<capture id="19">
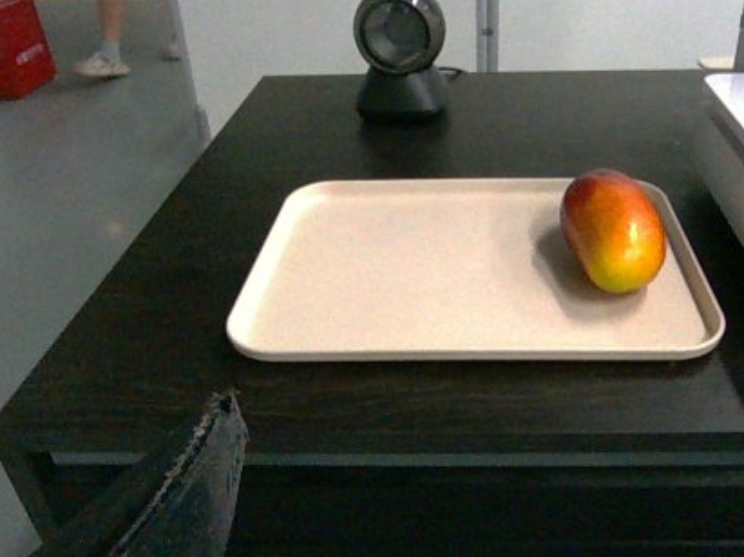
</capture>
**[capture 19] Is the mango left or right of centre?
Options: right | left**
right

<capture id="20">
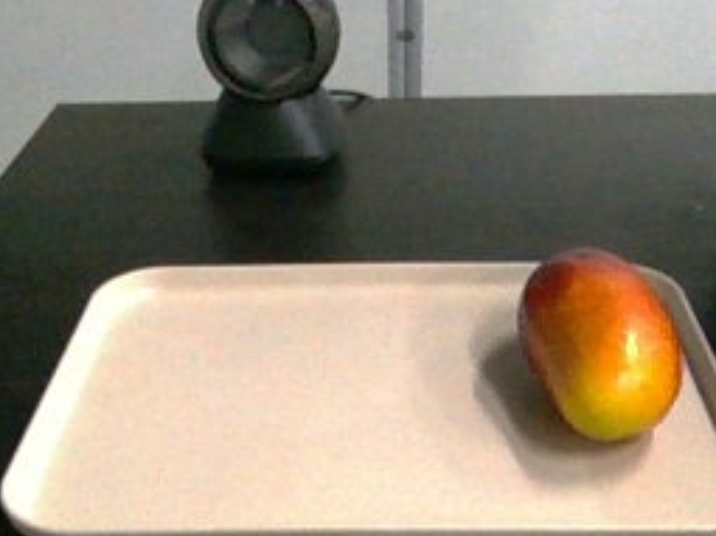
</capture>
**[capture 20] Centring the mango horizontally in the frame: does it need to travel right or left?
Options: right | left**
left

